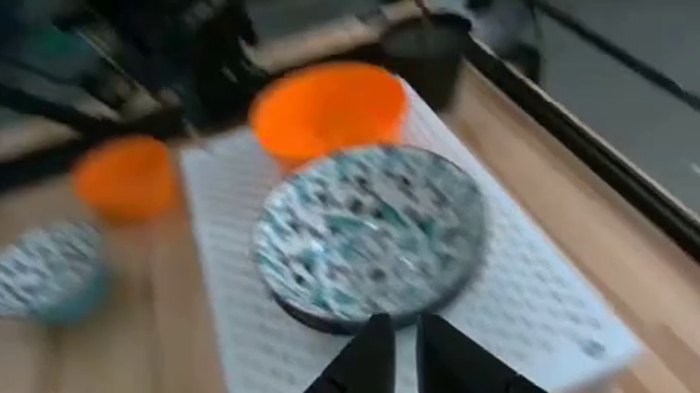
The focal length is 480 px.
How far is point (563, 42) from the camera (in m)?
2.35
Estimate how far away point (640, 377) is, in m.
0.38
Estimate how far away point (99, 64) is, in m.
0.49
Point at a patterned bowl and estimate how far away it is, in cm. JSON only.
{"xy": [369, 234], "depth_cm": 27.6}
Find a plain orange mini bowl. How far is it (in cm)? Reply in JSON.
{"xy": [126, 173], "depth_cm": 62.3}
